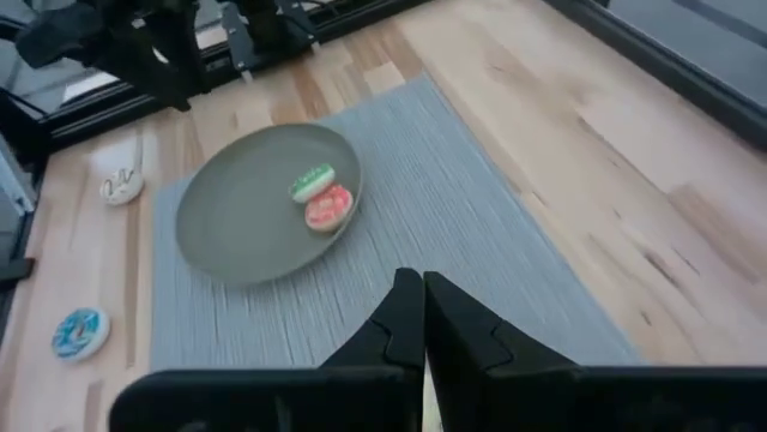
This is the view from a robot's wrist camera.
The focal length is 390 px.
Operator: Which one would leave less free room on a small plate if set down on it, the pink donut or the grey-green plate seen at (x=246, y=239)?
Robot: The grey-green plate.
Operator: If only a small patch of counter is free, is the grey-green plate seen at (x=246, y=239) the worse one to put there rather than the pink donut?
Robot: Yes.
Operator: Suppose the image is cut down the middle and the two halves trade places. Would the grey-green plate seen at (x=246, y=239) then sit in the right-hand half?
Robot: Yes.
